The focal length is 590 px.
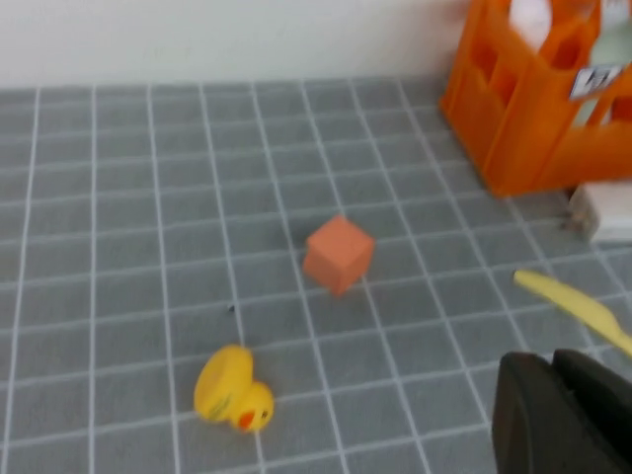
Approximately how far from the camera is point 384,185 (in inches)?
21.47

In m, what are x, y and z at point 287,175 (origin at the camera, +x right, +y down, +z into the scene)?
(-0.023, -0.064, 0.544)

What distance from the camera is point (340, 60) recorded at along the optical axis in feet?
2.087

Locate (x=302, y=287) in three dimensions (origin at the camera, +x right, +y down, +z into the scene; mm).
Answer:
(-8, 33, 462)

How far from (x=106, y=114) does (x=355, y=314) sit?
0.321 metres

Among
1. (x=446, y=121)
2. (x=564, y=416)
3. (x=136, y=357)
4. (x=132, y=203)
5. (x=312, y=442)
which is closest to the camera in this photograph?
(x=564, y=416)

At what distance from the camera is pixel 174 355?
416 millimetres

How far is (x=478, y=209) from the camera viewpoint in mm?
533

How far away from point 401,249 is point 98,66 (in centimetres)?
35.4

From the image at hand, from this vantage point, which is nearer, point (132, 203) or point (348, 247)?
point (348, 247)

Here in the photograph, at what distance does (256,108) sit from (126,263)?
22.5 centimetres

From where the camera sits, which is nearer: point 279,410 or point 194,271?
point 279,410

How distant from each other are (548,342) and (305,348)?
182 millimetres

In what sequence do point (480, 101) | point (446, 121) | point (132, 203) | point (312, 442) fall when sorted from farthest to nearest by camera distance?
1. point (446, 121)
2. point (480, 101)
3. point (132, 203)
4. point (312, 442)

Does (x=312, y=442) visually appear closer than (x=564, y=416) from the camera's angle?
No

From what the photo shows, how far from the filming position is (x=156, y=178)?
0.529m

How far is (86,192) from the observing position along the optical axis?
51.2cm

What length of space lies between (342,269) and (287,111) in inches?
9.35

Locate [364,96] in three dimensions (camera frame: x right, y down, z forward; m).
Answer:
(0.055, -0.158, 0.632)

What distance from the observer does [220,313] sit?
441mm

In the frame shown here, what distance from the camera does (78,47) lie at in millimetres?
579

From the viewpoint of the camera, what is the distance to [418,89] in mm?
646

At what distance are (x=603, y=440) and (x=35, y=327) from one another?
0.416 metres
